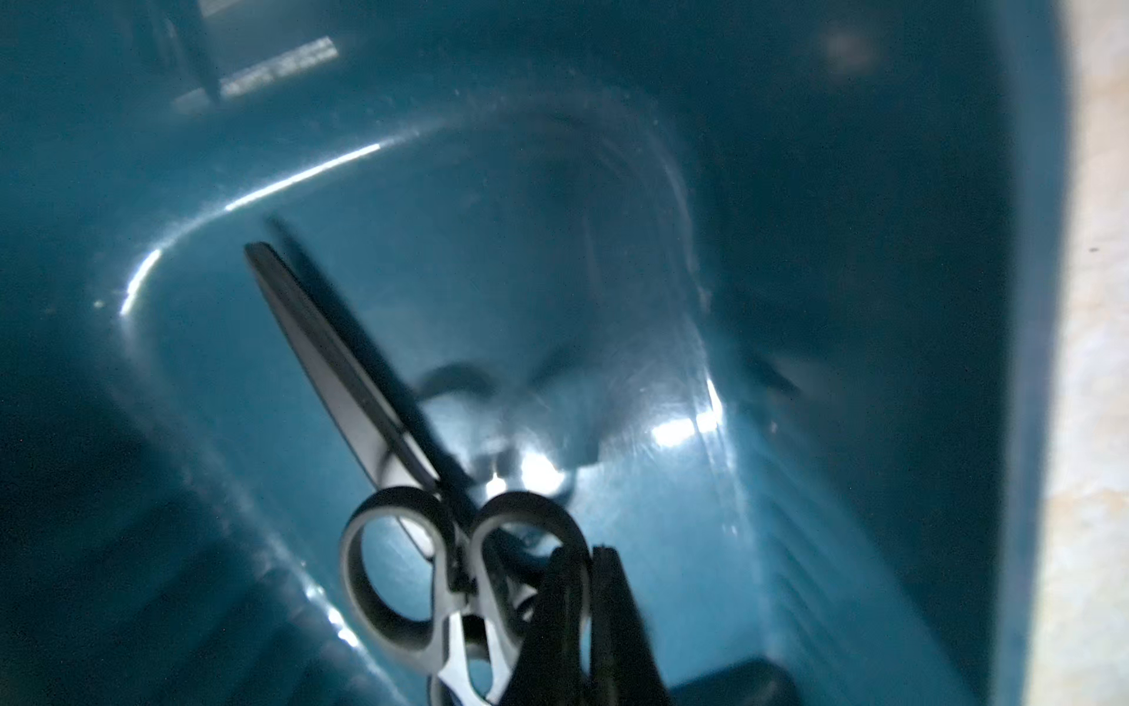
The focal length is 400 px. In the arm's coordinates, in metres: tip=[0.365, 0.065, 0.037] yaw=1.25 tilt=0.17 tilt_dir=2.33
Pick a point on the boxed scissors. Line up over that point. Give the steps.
Boxed scissors: pixel (343, 366)
Going straight down, the gripper lands at: (573, 504)
Error right in the picture ≈ -0.056 m
Error up in the picture ≈ 0.044 m
Picture right, in the arm's axes = (cos(yaw), sin(yaw)) = (cos(1.25), sin(1.25)) = (0.315, 0.949)
Picture up, in the arm's axes = (-sin(yaw), cos(yaw)) = (-0.949, 0.315)
Move = error right * picture right + error up * picture up = -0.056 * (0.315, 0.949) + 0.044 * (-0.949, 0.315) = (-0.059, -0.039) m
Target = tip + move = (0.365, 0.065) + (-0.059, -0.039) = (0.306, 0.026) m
Distance to move = sqrt((-0.059)^2 + (-0.039)^2) = 0.071 m
Lined up before moving (within 0.02 m)? 0.071 >= 0.02, so no
